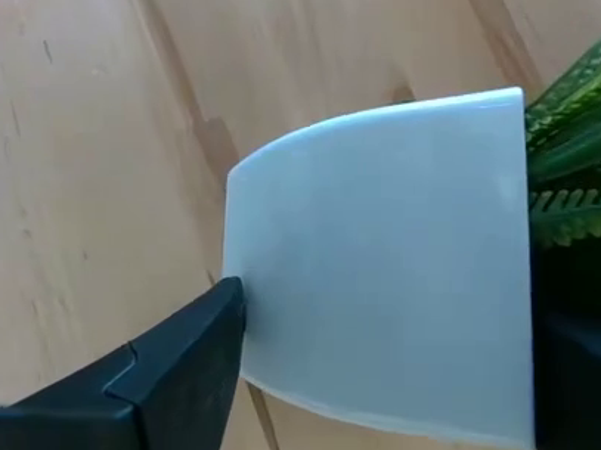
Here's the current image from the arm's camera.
The difference in camera distance, the point at <256, 421> minus the point at <477, 337>, is 6.4 centimetres.
The estimated distance from the point at <256, 421> to the small white pot located at <377, 286> is 7.7 centimetres.
From the viewpoint of this photo, the small white pot located at <377, 286> is 8.0 centimetres away.
The image puts the point at <45, 319> at a depth of 14.3 centimetres.
The distance from the camera to the point at <244, 86> is 14.6 centimetres.
Measured from the camera, the point at <304, 62> is 14.5 centimetres away.
